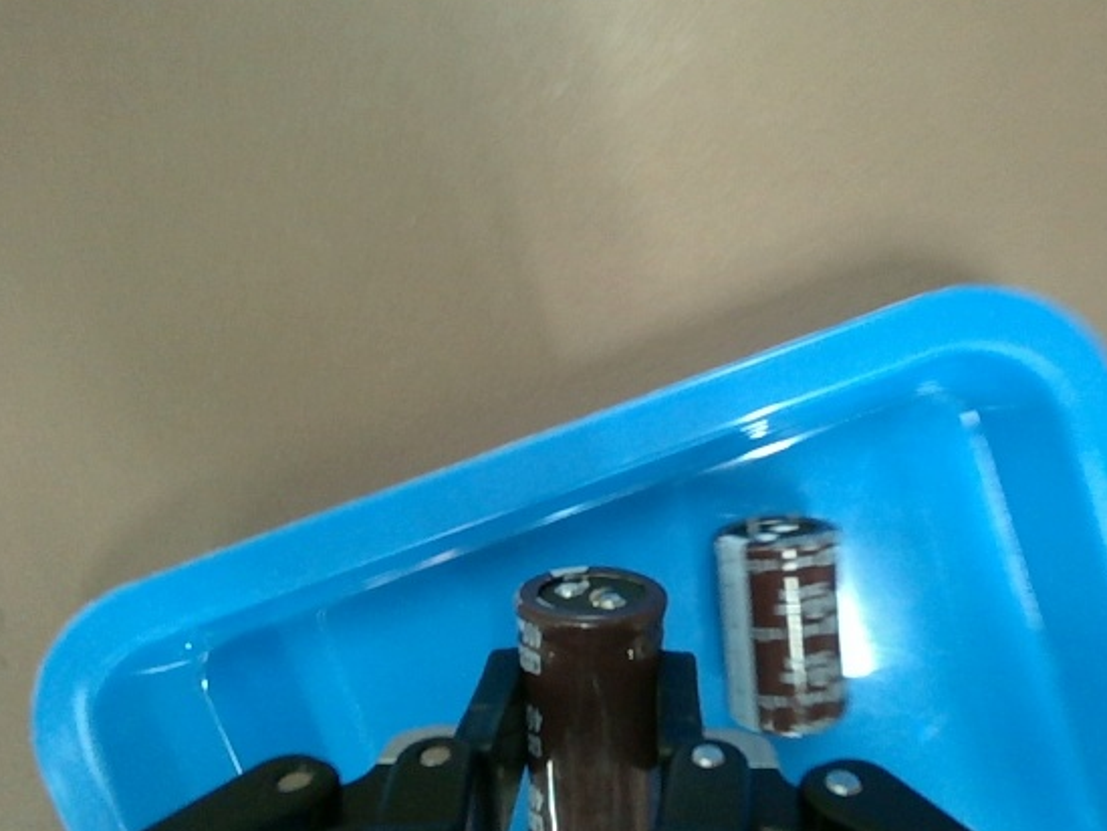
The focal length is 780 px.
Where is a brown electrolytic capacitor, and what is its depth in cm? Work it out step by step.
Pixel: (779, 561)
Edge pixels: (775, 516), (787, 736)
Apparent size = √((787 − 775)² + (736 − 516)²) = 220 px
Physical size ≈ 5.1 cm
Depth = focal length × physical size ÷ apparent size = 780 × 5.1 ÷ 220 = 18.1 cm
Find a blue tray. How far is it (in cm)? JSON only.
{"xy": [952, 426], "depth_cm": 20.1}
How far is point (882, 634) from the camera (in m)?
0.207
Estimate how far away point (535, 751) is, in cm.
14.7
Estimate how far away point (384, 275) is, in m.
0.200
